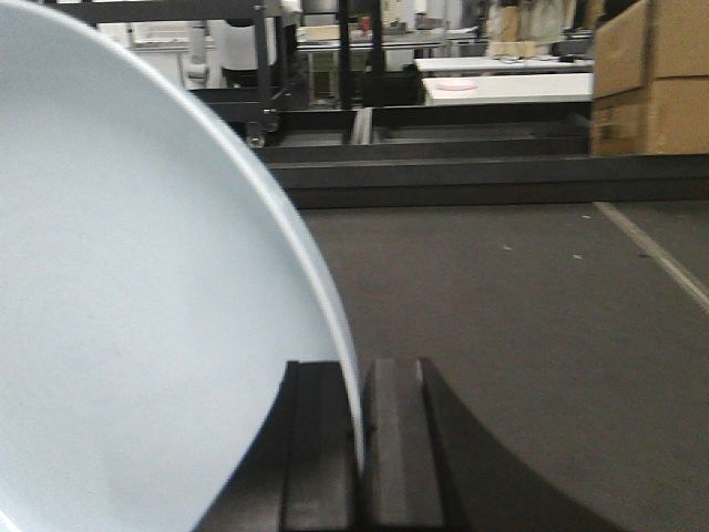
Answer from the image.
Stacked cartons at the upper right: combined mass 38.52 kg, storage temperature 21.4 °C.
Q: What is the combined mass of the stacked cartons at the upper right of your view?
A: The stacked cartons have a combined mass of 38.52 kg.
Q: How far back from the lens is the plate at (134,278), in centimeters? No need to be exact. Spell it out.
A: Sixteen centimetres.
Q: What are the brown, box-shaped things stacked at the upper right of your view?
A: Cardboard boxes
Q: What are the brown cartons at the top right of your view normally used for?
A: They are normally used for packing, storing or shipping things.
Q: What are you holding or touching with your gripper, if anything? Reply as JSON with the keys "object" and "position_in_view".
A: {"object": "smooth, white round-edged object, apparently at the gripper's dark fingers", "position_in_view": "left"}
